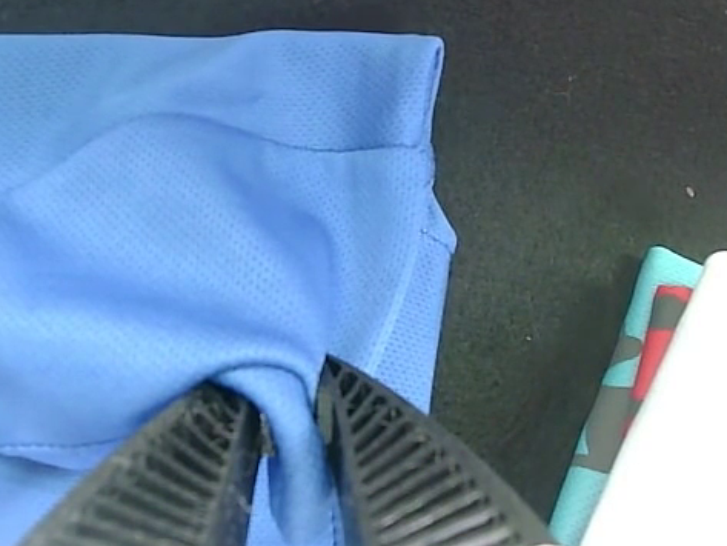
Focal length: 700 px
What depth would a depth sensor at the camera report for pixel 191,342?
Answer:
4.7 in
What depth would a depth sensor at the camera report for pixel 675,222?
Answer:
7.8 in
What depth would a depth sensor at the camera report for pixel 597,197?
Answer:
7.6 in
